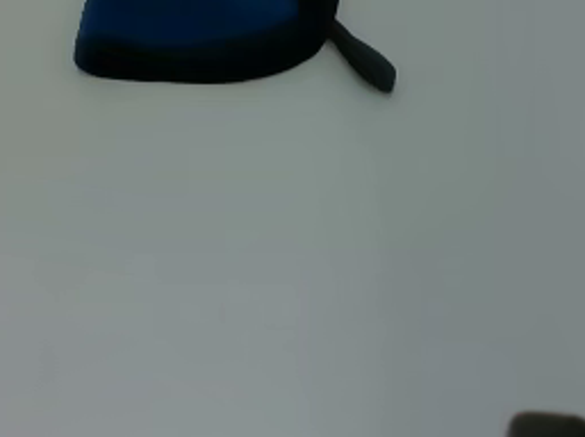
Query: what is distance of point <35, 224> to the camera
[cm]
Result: 53.6 cm or so.
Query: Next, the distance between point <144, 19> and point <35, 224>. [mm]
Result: They're about 99 mm apart.
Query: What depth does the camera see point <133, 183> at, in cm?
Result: About 54.3 cm from the camera.
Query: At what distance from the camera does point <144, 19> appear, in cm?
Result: The camera is 56.9 cm from point <144, 19>.
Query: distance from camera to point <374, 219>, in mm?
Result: About 531 mm.
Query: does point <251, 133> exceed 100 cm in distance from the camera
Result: No.
